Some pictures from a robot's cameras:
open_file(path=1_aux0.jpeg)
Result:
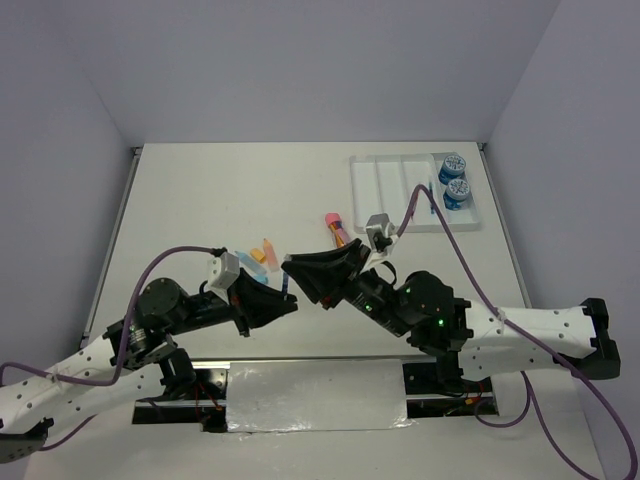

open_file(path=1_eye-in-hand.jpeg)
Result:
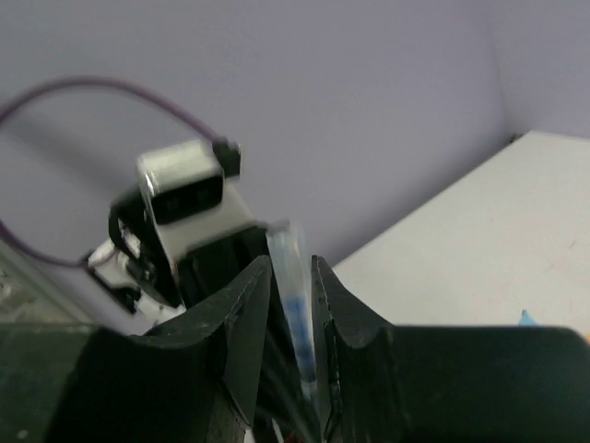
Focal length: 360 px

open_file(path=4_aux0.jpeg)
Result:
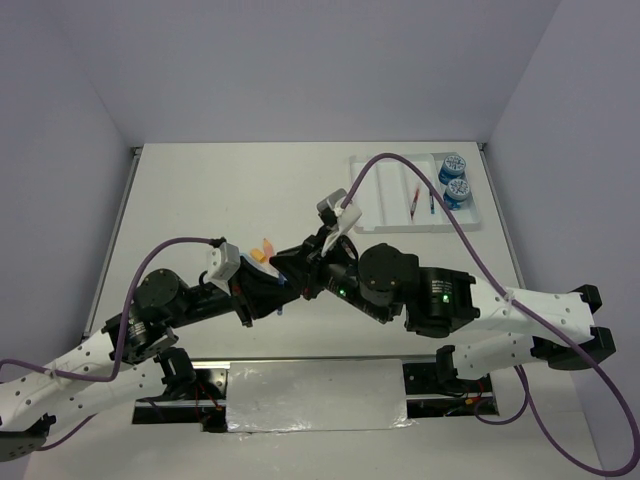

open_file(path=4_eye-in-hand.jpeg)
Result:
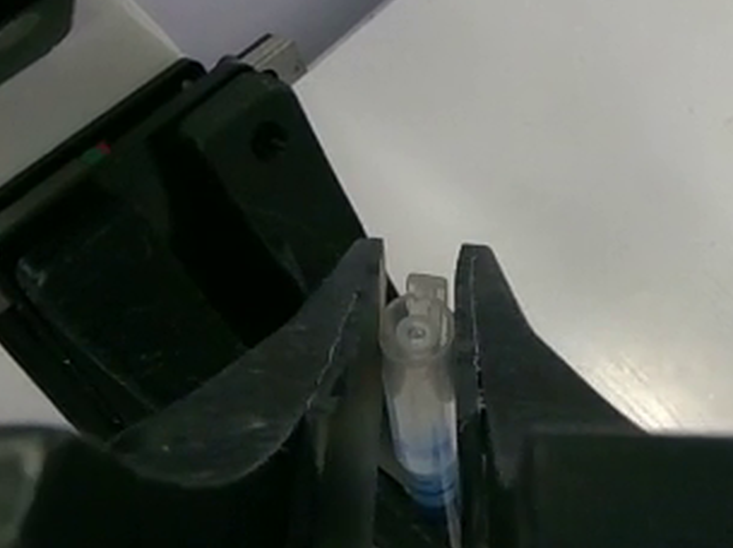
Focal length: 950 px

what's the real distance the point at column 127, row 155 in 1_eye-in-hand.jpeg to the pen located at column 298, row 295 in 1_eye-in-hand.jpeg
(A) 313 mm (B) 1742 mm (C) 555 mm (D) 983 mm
C
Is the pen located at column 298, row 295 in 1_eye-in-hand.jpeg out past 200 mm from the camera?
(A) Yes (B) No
B
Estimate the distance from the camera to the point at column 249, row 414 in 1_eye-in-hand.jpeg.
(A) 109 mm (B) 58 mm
A
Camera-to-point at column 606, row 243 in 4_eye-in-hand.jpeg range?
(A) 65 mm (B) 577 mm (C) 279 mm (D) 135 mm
B
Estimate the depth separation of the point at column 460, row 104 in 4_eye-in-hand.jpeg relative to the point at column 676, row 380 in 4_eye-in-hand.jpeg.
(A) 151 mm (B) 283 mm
A
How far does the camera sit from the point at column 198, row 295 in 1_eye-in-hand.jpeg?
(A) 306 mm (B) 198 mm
B
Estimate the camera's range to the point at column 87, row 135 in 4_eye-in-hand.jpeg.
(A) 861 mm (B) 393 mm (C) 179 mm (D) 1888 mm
C
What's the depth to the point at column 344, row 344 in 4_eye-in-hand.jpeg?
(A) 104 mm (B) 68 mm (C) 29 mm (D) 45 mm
A
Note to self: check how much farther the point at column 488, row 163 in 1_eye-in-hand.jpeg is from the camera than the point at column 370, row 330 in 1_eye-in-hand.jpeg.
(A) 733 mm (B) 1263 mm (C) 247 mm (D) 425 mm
A
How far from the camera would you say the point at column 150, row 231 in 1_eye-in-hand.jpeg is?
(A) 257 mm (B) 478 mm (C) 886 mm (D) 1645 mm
A
